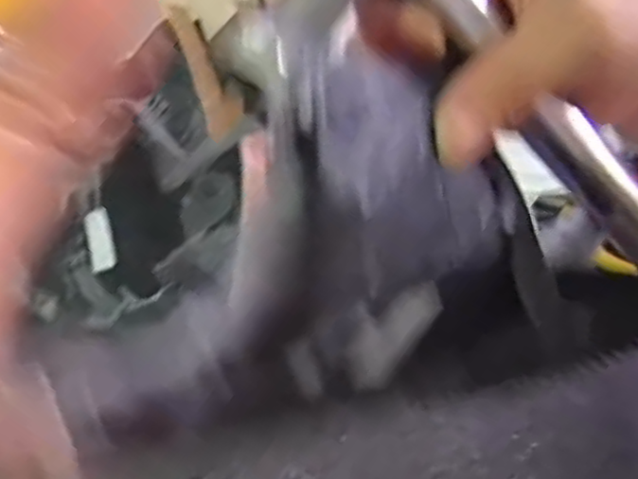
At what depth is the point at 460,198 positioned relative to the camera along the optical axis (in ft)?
0.672

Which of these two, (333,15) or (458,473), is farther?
(458,473)

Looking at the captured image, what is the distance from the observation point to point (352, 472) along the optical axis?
16.56 inches

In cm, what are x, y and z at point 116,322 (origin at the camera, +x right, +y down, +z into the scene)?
(-12.2, 5.0, 46.1)

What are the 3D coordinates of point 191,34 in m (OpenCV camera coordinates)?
(-0.096, -0.155, 0.562)

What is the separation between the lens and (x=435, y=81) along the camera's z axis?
0.690ft

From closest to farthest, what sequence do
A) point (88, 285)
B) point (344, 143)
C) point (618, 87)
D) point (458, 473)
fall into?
point (344, 143) < point (618, 87) < point (458, 473) < point (88, 285)

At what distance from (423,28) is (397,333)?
0.092 metres

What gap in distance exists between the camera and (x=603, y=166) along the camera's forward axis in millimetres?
253

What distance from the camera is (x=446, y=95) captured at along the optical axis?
20.9 cm

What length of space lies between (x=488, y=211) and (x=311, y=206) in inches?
2.56

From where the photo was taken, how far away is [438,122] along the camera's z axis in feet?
0.674

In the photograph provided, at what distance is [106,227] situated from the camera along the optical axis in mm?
492

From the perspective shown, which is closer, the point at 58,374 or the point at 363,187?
the point at 363,187

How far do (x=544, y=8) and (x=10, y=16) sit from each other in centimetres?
258.6

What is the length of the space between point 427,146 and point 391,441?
0.900 feet

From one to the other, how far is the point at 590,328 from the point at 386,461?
0.202m

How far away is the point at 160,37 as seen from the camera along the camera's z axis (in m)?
0.545

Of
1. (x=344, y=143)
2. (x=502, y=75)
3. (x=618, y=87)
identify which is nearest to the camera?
(x=344, y=143)

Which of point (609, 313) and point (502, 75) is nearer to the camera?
point (502, 75)

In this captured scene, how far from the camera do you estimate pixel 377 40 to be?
204mm

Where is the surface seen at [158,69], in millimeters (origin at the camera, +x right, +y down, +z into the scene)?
(-117, -125, 549)
